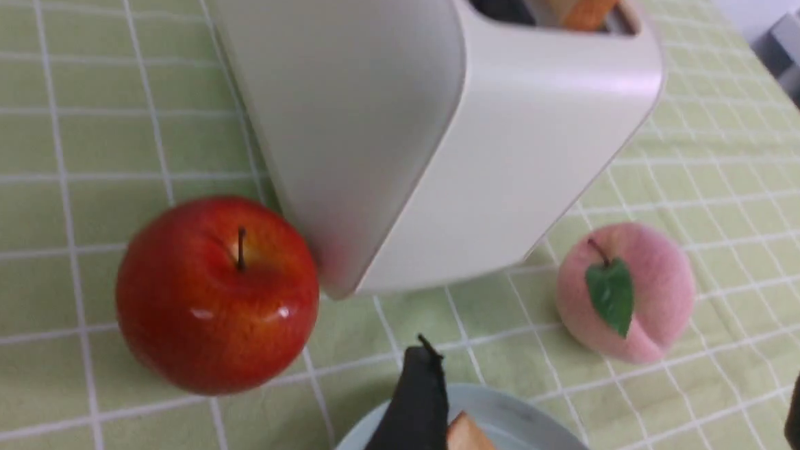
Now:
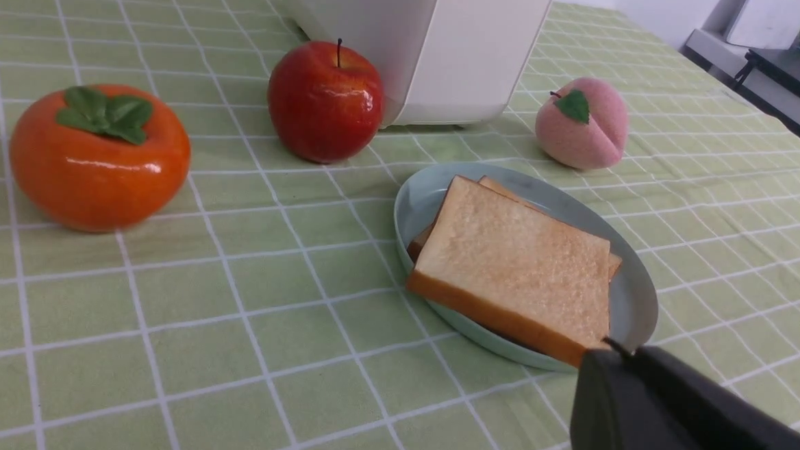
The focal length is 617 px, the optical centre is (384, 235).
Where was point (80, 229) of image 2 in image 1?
out of view
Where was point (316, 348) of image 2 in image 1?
out of view
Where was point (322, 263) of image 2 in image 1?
out of view
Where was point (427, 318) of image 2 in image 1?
out of view
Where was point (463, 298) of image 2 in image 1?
out of view
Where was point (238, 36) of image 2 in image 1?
[130, 75]
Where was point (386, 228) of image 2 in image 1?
out of view
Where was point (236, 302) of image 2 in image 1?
out of view
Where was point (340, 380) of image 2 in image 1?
out of view
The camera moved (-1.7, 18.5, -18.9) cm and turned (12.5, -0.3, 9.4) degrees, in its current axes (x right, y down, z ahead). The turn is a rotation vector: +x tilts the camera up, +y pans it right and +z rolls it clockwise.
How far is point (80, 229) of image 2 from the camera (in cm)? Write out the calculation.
Same point in image 1: out of view, so can't triangulate
Depth ≈ 30.8 cm
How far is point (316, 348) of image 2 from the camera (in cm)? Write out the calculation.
Same point in image 1: out of view, so can't triangulate
Depth ≈ 31.4 cm
